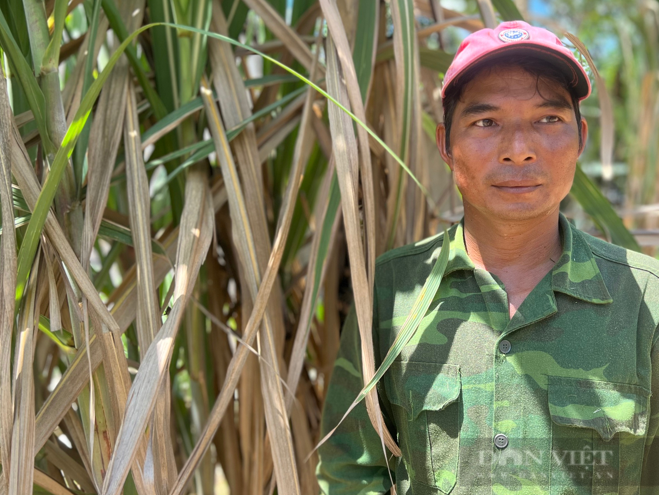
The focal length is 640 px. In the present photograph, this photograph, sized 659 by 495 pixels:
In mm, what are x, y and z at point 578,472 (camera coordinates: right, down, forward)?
(340, 306, 873)

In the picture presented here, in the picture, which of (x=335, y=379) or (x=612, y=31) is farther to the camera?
(x=612, y=31)

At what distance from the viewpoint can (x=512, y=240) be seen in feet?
3.15

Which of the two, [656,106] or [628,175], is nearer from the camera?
[656,106]

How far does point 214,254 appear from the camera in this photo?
1203mm

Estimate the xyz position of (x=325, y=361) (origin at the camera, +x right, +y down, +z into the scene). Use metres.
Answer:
(-0.01, 0.23, 1.33)

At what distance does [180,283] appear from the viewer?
90 cm

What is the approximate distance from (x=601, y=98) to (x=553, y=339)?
65 cm

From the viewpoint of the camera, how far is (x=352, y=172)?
0.92 m

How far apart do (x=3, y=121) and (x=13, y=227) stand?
5.8 inches

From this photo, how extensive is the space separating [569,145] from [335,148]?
0.34m

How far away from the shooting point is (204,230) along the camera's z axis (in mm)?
983

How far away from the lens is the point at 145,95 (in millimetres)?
1098

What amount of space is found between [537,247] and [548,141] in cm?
17

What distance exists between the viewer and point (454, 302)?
0.96 metres

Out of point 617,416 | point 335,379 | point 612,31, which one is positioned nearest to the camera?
point 617,416

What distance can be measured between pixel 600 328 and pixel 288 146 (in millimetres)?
688

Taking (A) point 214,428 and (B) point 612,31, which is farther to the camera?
(B) point 612,31

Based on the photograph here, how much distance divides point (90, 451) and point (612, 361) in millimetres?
706

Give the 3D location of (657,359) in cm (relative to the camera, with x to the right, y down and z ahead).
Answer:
(45, 15, 87)

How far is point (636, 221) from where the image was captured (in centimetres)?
483

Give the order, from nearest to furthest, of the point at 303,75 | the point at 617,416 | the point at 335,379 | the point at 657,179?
the point at 617,416 → the point at 335,379 → the point at 303,75 → the point at 657,179

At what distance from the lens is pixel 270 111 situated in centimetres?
109
